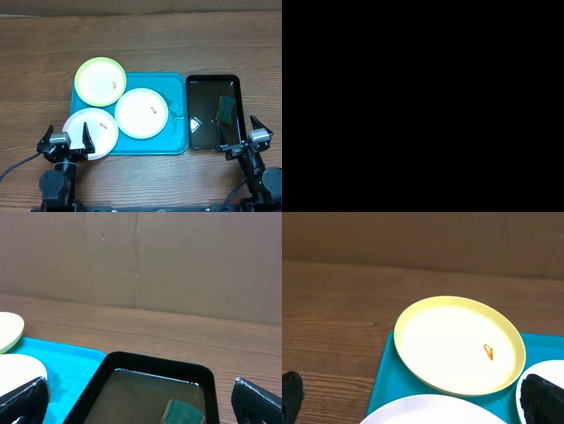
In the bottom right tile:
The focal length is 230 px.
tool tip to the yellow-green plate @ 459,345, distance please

26.3 cm

